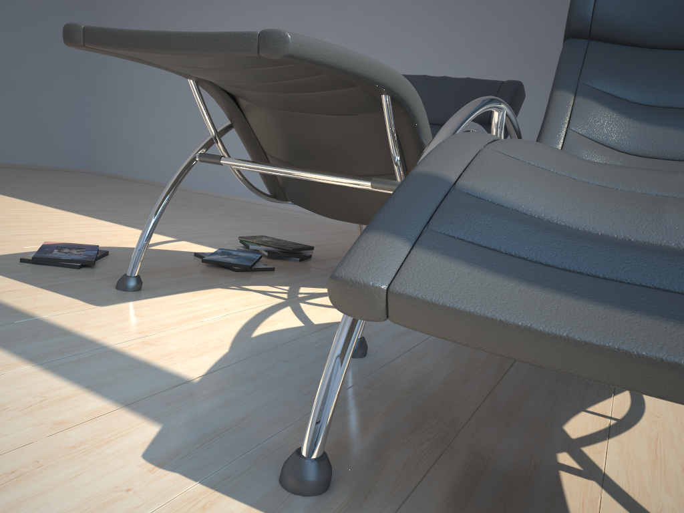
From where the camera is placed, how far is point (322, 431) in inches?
33.4

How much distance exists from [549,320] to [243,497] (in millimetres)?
491

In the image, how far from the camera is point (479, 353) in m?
1.63

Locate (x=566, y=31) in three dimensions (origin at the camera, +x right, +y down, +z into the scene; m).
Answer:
(0.75, -0.75, 1.98)

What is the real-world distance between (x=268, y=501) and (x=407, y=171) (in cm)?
127

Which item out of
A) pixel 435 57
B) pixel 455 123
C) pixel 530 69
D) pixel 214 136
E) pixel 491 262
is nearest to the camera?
pixel 491 262

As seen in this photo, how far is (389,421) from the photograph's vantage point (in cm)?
111

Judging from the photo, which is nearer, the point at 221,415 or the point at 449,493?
the point at 449,493

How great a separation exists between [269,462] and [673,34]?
180cm

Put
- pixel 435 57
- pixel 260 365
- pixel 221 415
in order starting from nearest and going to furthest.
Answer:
1. pixel 221 415
2. pixel 260 365
3. pixel 435 57

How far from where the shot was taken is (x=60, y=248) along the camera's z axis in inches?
83.7

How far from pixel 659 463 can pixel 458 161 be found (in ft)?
2.30

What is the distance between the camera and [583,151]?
169 centimetres

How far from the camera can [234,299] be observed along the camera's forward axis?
1.85 metres

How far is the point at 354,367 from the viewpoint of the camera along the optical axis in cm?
138

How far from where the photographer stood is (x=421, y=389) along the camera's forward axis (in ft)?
4.25

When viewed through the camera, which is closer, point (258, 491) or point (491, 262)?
point (491, 262)

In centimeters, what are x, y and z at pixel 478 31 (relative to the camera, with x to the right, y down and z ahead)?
(103, -170, 447)

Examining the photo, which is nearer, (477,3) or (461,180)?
(461,180)

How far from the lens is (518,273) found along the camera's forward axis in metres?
0.62

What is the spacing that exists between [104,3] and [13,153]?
1831mm

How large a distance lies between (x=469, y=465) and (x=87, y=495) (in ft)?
1.91

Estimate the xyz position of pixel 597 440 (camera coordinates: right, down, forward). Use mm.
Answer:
(497, 358, 1152)
